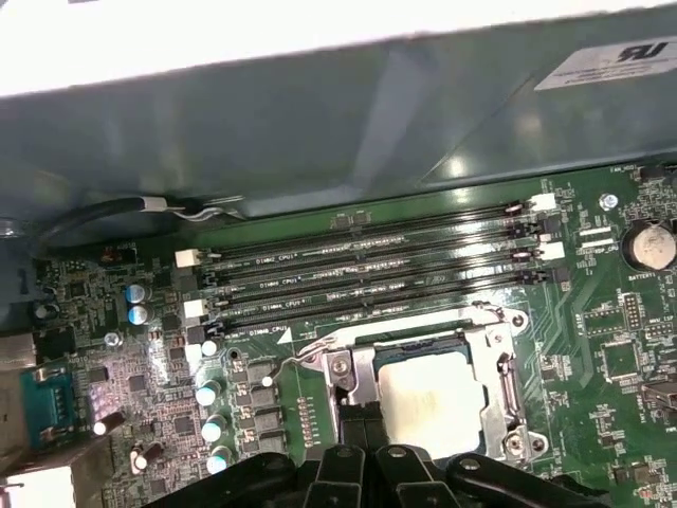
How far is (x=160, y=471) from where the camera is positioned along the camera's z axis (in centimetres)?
17.9

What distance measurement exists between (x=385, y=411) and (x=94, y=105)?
15.2 centimetres

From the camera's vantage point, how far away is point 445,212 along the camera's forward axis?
187 mm

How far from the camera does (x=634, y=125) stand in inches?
5.05

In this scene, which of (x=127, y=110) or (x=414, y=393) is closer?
(x=127, y=110)

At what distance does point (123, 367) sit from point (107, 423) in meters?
0.023

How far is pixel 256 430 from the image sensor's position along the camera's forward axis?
7.05 inches

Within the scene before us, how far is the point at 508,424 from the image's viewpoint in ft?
0.594

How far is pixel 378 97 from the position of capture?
0.273 ft

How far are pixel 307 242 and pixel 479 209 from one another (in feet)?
0.256

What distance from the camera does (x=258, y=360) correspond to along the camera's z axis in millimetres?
181

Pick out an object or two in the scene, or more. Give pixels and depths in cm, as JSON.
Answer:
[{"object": "lever", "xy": [292, 359], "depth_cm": 18.3}]

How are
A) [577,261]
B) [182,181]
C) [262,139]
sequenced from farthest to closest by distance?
[577,261], [182,181], [262,139]

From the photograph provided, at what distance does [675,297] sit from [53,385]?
278mm

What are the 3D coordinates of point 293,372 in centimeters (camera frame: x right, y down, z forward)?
(-1.9, 4.9, 18.3)

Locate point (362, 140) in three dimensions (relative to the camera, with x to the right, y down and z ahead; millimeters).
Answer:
(7, -30, 108)

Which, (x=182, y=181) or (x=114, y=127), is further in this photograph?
(x=182, y=181)

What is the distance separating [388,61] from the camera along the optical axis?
6.9cm
